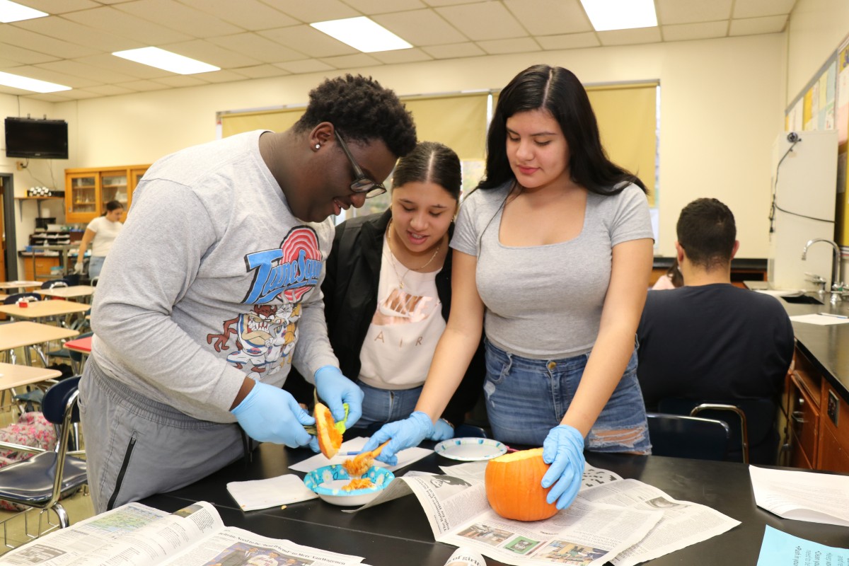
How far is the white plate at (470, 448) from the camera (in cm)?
140.5
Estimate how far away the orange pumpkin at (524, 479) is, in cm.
106.4
